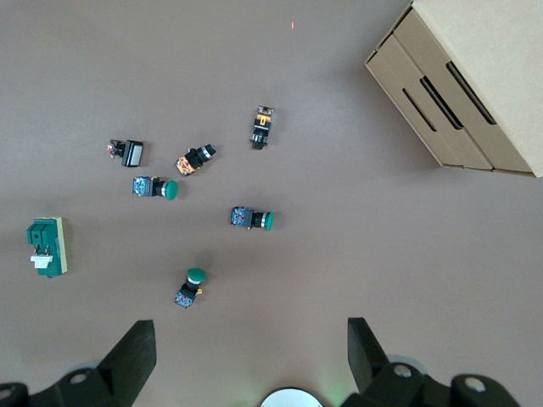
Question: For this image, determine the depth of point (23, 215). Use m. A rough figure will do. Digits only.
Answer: 0.68

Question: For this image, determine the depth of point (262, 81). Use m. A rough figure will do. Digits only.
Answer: 0.61

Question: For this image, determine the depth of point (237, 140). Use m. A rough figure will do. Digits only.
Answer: 0.63

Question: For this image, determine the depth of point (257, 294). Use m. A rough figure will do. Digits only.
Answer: 0.68

